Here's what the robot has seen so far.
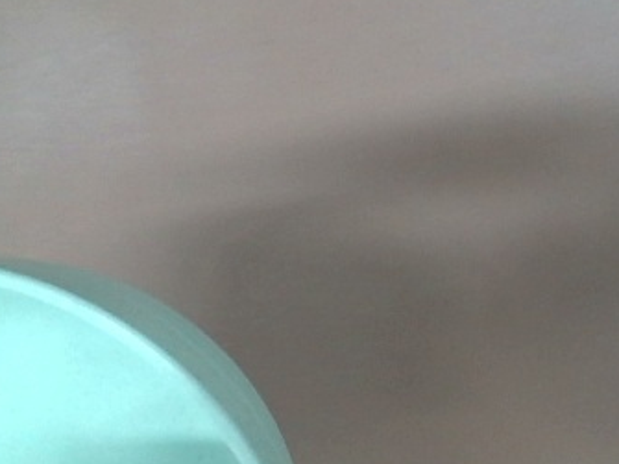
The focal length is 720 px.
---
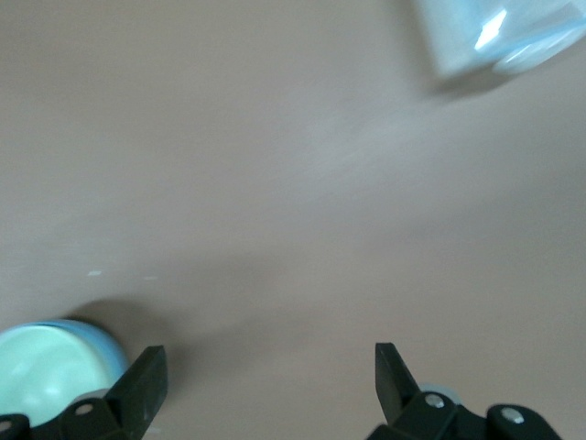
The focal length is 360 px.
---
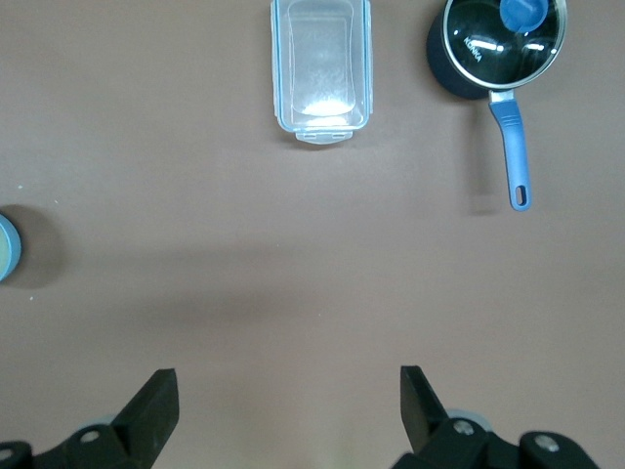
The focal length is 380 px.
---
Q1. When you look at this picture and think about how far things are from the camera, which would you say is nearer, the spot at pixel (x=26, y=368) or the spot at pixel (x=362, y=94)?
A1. The spot at pixel (x=362, y=94).

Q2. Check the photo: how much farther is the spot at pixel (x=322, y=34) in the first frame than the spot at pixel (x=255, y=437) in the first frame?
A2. 16.1 centimetres.

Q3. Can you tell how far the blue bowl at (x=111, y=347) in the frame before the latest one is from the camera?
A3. 35.2 centimetres.

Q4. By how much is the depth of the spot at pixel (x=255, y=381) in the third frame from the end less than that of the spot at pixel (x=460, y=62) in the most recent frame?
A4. 17.8 centimetres.

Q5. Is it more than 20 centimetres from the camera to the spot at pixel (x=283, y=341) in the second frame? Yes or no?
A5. Yes.

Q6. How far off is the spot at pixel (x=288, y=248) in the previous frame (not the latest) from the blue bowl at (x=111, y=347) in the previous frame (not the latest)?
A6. 20.4 centimetres.

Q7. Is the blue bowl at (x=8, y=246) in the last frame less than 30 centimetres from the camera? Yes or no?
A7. No.

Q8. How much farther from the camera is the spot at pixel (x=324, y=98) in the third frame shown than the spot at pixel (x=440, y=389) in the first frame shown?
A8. 24.9 centimetres.

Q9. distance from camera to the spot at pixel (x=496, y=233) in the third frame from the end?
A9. 29.0 centimetres.

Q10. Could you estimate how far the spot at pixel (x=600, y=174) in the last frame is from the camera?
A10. 63.1 centimetres.

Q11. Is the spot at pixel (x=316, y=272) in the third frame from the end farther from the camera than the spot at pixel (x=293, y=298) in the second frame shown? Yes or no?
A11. No.

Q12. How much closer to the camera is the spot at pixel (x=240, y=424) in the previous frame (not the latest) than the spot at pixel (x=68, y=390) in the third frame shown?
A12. 26.1 centimetres.

